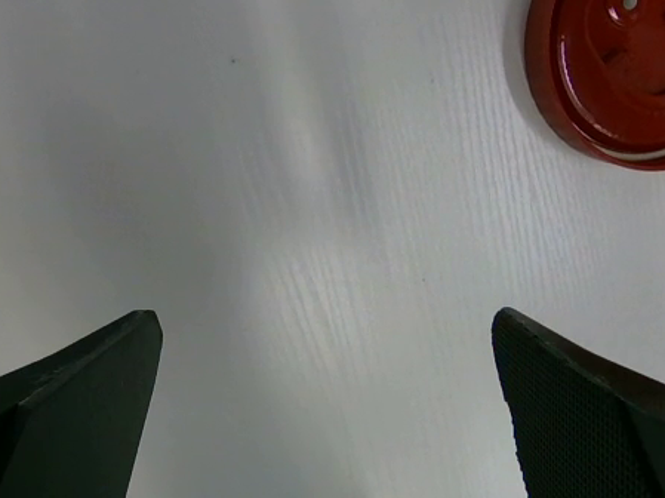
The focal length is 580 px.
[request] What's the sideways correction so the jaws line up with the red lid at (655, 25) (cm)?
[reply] 14.8 centimeters to the right
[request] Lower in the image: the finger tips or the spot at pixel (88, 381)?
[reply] the spot at pixel (88, 381)
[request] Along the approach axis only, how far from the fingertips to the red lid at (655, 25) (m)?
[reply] 0.161 meters
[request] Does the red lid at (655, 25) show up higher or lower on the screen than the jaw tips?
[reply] higher
